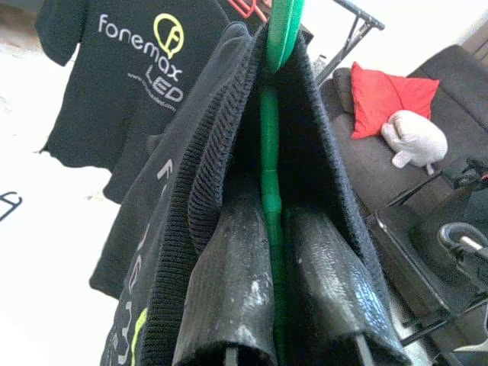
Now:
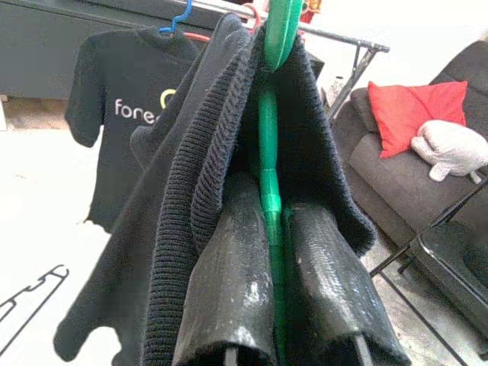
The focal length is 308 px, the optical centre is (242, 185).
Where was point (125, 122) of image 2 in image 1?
[108, 43]
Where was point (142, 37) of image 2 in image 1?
out of view
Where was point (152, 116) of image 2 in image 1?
[141, 41]
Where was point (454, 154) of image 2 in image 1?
[416, 145]
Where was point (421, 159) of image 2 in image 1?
[387, 145]
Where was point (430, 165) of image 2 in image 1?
[394, 151]
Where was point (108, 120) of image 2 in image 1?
[88, 37]
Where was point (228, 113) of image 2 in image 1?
moved
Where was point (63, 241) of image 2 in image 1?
[16, 168]
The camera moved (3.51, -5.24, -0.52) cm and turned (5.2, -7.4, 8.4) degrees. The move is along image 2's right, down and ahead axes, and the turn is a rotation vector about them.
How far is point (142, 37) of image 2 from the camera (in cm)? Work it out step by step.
Same point in image 1: out of view, so can't triangulate
Depth ≈ 56.9 cm
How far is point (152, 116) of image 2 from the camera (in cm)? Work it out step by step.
Same point in image 1: (141, 41)
Lens distortion: small
With the camera's turn undone = (141, 41) rotated by (-5.2, 7.4, -8.4) degrees = (170, 90)
Shift in y = 90 - 116 = -26 px
Pixels from centre = 90 - 185 = -95 px
Depth = (focal length * move down - pixels from centre * move ahead) / shift = (308 * (-5.24) - (-95) * (-0.52)) / (-26) = (-1613.92 - 49.4) / (-26) = -1663.32 / (-26) = 64.0 cm
